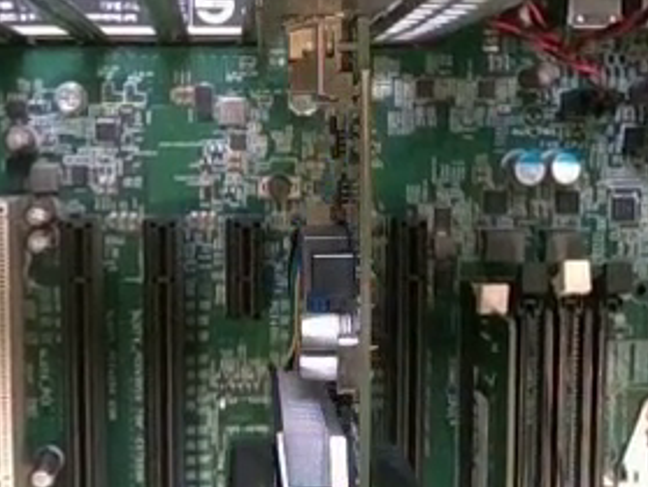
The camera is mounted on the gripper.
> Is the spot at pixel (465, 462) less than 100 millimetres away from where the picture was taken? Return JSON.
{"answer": false}
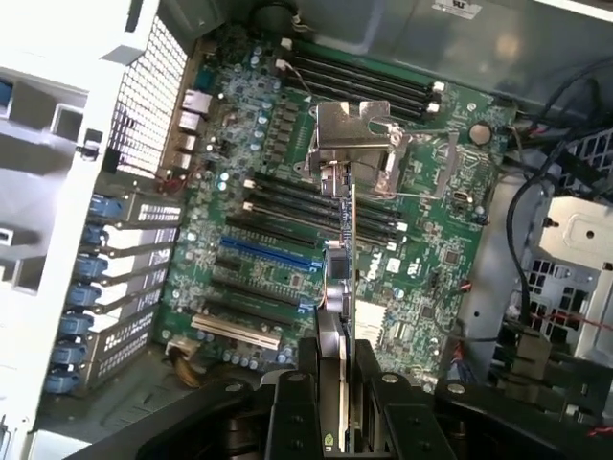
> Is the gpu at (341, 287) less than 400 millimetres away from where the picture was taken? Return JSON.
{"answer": true}
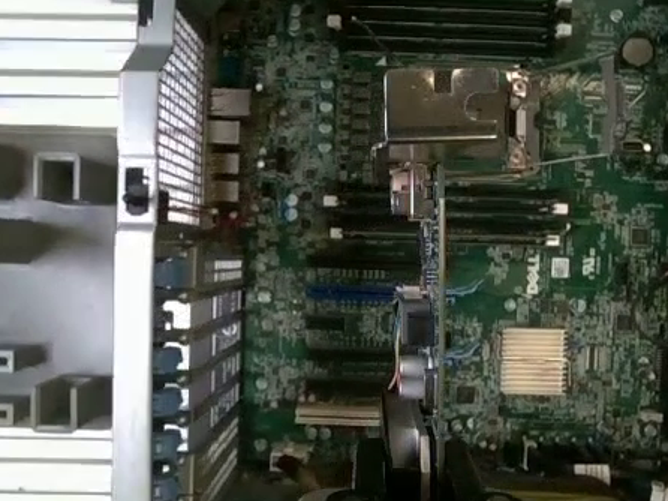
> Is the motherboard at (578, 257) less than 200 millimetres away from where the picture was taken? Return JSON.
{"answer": false}
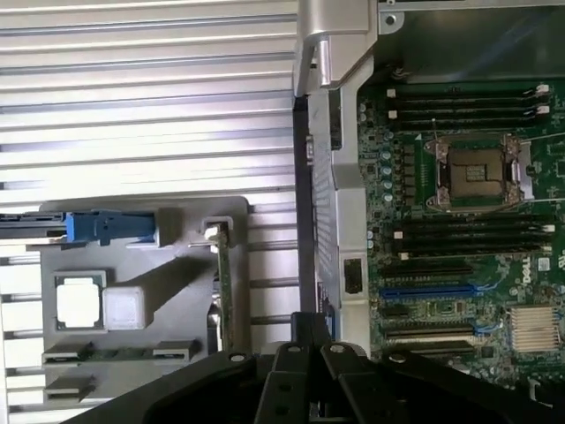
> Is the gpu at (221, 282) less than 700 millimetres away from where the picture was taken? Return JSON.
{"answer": true}
